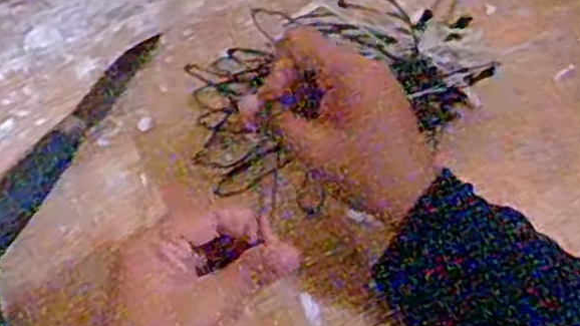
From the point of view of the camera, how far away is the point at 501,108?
1.693 ft

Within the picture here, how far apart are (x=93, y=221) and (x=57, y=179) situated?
39 millimetres

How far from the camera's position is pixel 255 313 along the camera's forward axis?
0.444 metres

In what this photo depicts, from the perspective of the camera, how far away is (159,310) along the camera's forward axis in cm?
45.2

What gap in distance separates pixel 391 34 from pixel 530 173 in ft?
0.419

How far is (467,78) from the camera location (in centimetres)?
51.3

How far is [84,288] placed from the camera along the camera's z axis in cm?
46.3

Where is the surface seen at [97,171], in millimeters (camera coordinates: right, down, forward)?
(-121, 5, 502)

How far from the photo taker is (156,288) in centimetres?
46.0

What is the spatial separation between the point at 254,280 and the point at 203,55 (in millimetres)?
170

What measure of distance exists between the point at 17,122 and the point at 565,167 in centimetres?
36.1

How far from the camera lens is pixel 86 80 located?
21.61 inches

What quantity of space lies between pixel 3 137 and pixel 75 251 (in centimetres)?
10.4

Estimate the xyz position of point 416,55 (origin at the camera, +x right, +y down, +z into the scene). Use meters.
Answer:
(0.083, -0.070, 0.510)

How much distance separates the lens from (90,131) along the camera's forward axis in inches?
20.23

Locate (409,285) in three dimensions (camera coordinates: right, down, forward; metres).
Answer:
(0.067, 0.068, 0.438)

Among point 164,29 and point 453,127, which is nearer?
point 453,127

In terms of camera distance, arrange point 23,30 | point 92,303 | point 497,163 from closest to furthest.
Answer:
point 92,303 → point 497,163 → point 23,30

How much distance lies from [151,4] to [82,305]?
0.775ft

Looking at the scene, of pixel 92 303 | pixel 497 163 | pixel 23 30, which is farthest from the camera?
pixel 23 30

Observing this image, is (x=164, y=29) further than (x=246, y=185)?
Yes

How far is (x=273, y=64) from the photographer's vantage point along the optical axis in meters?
0.517
